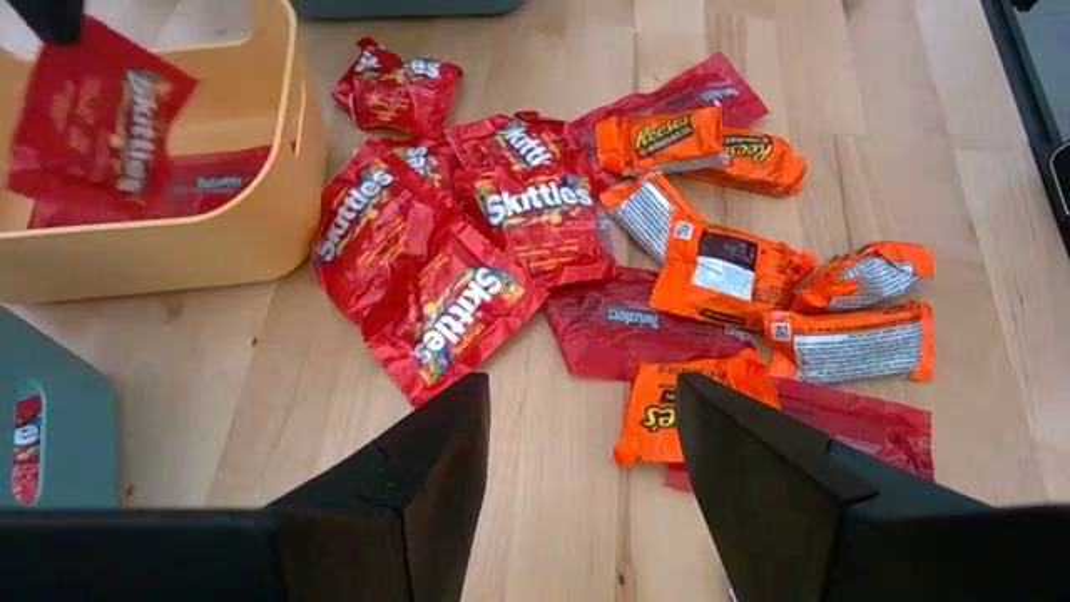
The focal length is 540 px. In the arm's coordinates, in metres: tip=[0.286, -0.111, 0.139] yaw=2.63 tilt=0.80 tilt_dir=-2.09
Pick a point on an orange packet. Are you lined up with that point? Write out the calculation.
Orange packet: pixel (833, 348)
Going straight down, the gripper lands at: (563, 494)
Offset right in the picture ≈ 0.126 m
Offset up in the picture ≈ 0.060 m
Picture right, in the arm's axes = (cos(yaw), sin(yaw)) = (cos(2.63), sin(2.63)) = (-0.872, 0.490)
Picture up, in the arm's axes = (-sin(yaw), cos(yaw)) = (-0.490, -0.872)
Move = offset right * picture right + offset up * picture up = 0.126 * (-0.872, 0.490) + 0.060 * (-0.490, -0.872) = (-0.139, 0.009) m
New position = tip + move = (0.286, -0.111) + (-0.139, 0.009) = (0.147, -0.102) m
Distance to move = sqrt((-0.139)^2 + 0.009^2) = 0.139 m
Lined up (within 0.02 m)? 0.139 >= 0.02, so no
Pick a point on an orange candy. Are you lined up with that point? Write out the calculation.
Orange candy: pixel (763, 169)
Going straight down, the gripper lands at: (563, 494)
Offset right in the picture ≈ 0.113 m
Offset up in the picture ≈ 0.167 m
Picture right, in the arm's axes = (cos(yaw), sin(yaw)) = (cos(2.63), sin(2.63)) = (-0.872, 0.490)
Picture up, in the arm's axes = (-sin(yaw), cos(yaw)) = (-0.490, -0.872)
Move = offset right * picture right + offset up * picture up = 0.113 * (-0.872, 0.490) + 0.167 * (-0.490, -0.872) = (-0.180, -0.090) m
New position = tip + move = (0.286, -0.111) + (-0.180, -0.090) = (0.106, -0.201) m
Distance to move = sqrt((-0.180)^2 + (-0.090)^2) = 0.201 m
Lined up (within 0.02 m)? 0.201 >= 0.02, so no
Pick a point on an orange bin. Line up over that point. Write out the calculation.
Orange bin: pixel (243, 243)
Going straight down, the gripper lands at: (563, 494)
Offset right in the picture ≈ -0.145 m
Offset up in the picture ≈ 0.103 m
Picture right, in the arm's axes = (cos(yaw), sin(yaw)) = (cos(2.63), sin(2.63)) = (-0.872, 0.490)
Picture up, in the arm's axes = (-sin(yaw), cos(yaw)) = (-0.490, -0.872)
Move = offset right * picture right + offset up * picture up = -0.145 * (-0.872, 0.490) + 0.103 * (-0.490, -0.872) = (0.076, -0.161) m
New position = tip + move = (0.286, -0.111) + (0.076, -0.161) = (0.362, -0.272) m
Distance to move = sqrt(0.076^2 + (-0.161)^2) = 0.178 m
Already lined up (within 0.02 m)? 0.178 >= 0.02, so no
